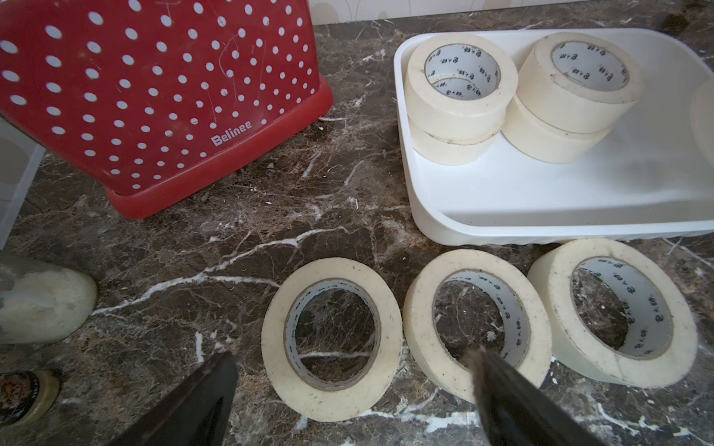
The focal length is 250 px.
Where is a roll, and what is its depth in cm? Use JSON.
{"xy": [328, 401], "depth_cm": 18.6}
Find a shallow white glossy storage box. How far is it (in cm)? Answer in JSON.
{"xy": [636, 189], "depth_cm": 29.9}
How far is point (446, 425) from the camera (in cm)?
21.0
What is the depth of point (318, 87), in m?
0.309
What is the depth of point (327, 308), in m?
0.247
